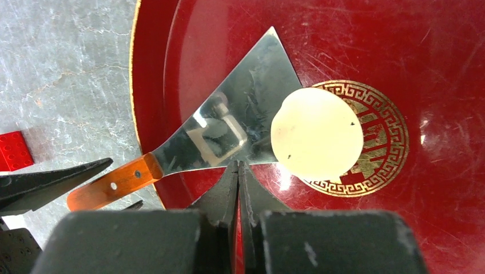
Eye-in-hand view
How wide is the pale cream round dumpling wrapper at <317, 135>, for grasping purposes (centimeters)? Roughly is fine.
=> Somewhere near 5 centimeters.
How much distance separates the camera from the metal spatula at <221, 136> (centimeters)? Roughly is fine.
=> It's about 17 centimeters away.
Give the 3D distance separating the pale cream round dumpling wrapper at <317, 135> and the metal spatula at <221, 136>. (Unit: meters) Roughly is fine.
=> 0.07 meters
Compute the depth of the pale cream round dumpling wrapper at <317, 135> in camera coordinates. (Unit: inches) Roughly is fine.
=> I'd estimate 5 inches.
